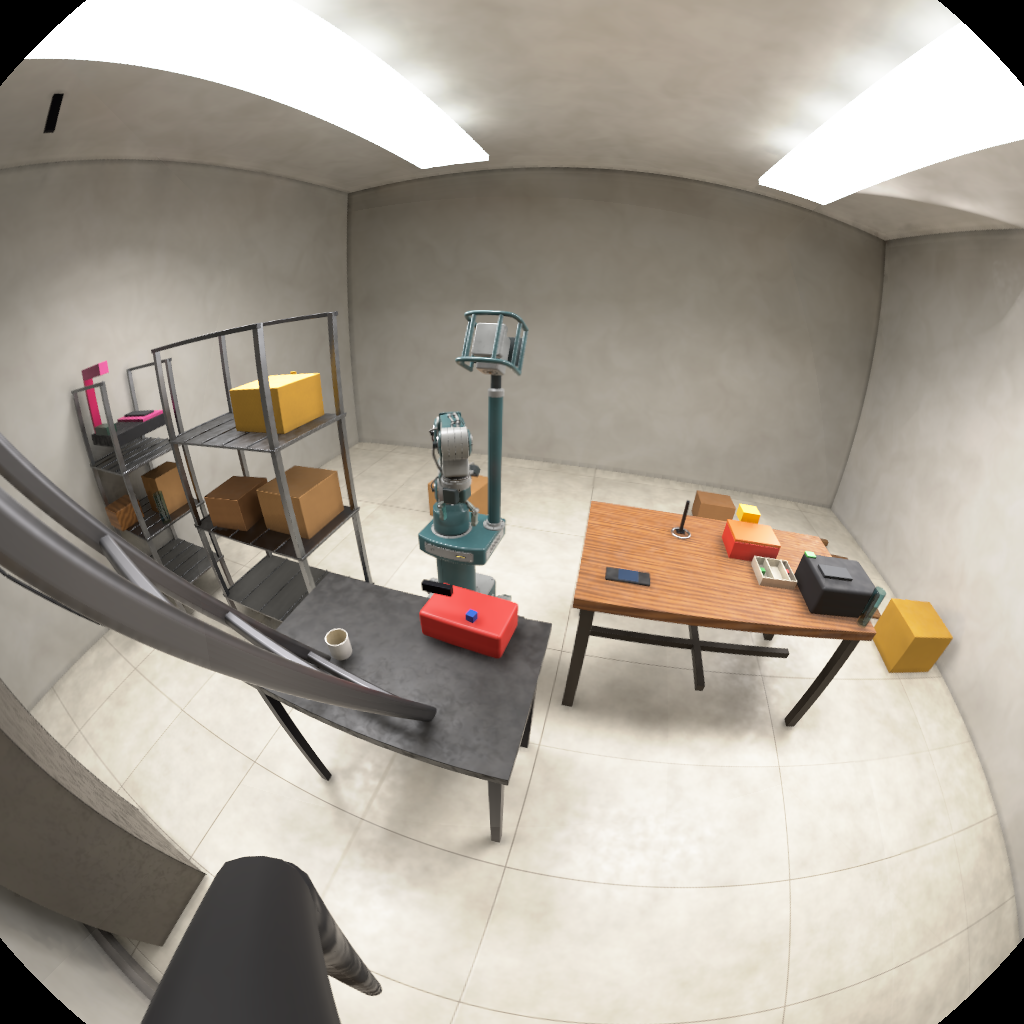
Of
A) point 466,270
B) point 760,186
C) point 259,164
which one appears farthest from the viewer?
point 466,270

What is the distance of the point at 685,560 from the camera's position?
1.612 meters

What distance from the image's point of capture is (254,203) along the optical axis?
7.435ft

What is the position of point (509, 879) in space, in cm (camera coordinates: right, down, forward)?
(-0.9, 135.7, 104.4)

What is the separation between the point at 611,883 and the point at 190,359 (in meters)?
4.052

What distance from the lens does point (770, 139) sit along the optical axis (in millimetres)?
1430

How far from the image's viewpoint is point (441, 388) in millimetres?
4314

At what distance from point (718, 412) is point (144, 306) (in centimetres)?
510.9

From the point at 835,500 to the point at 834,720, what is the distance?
3.171m

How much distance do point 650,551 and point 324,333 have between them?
4018 millimetres

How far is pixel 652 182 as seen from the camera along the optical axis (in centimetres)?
273.1

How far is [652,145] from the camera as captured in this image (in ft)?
6.801

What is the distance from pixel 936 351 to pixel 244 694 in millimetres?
5509

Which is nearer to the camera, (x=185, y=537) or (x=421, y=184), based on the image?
(x=185, y=537)

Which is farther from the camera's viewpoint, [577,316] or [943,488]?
[577,316]

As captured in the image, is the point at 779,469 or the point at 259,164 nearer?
the point at 259,164

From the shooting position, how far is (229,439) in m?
1.454

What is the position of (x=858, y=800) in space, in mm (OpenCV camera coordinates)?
(1690, 1407, 1057)

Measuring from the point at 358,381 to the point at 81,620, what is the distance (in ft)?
12.940

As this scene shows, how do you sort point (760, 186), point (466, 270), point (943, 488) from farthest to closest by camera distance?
point (466, 270)
point (760, 186)
point (943, 488)

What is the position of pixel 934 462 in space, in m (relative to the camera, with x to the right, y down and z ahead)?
(3.465, -0.406, 1.958)

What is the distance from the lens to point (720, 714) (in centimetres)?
167.8

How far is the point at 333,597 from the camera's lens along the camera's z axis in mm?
1290
